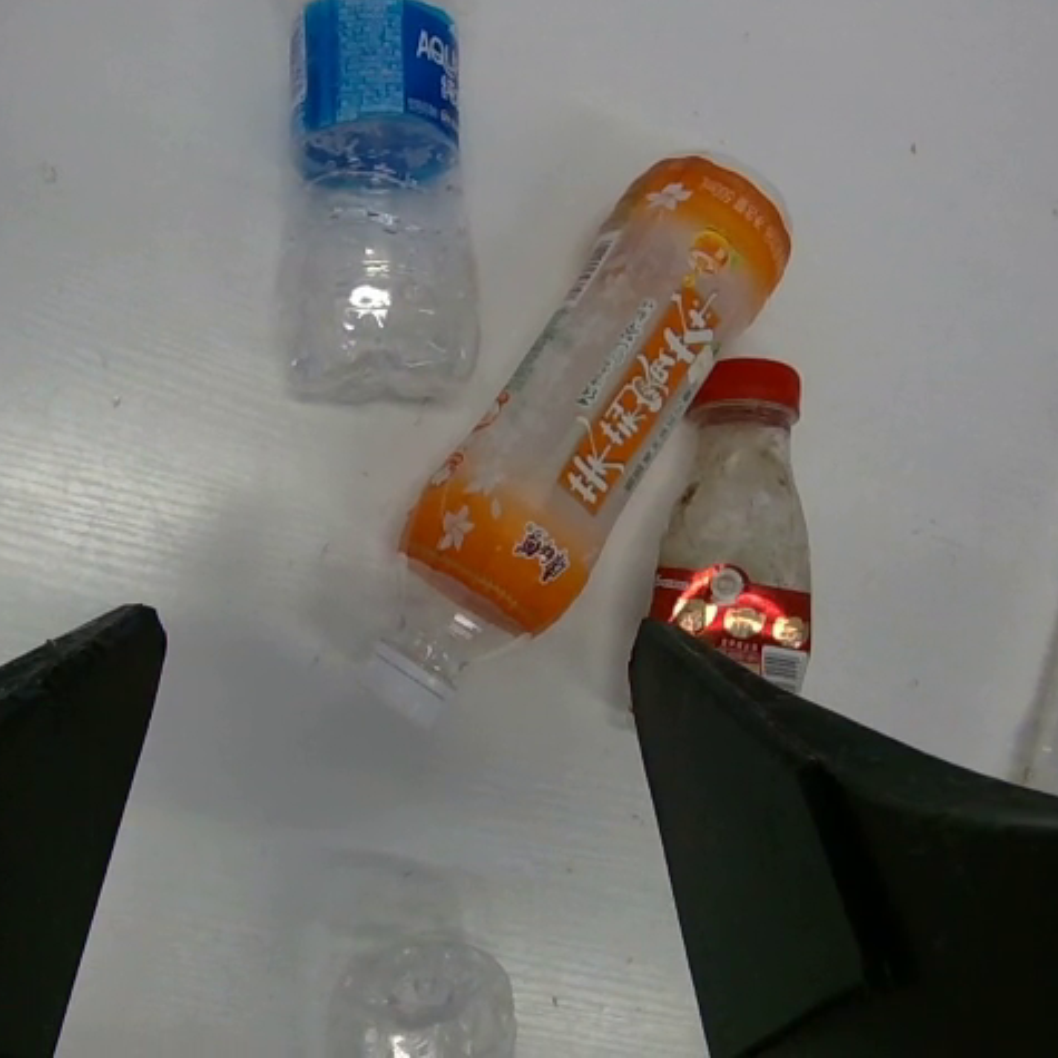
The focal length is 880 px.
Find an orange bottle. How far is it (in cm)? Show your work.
Position in the image: (513, 517)
Edge pixels: (395, 707), (739, 168)
Size in pixels = sqrt((739 - 395)^2 + (707 - 168)^2) = 639 px
Physical size: about 21.2 cm
Depth = focal length * physical size / size in pixels = 880 * 21.2 / 639 = 29.2 cm
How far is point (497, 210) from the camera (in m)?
0.336
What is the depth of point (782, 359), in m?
0.363
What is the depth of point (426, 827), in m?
0.324
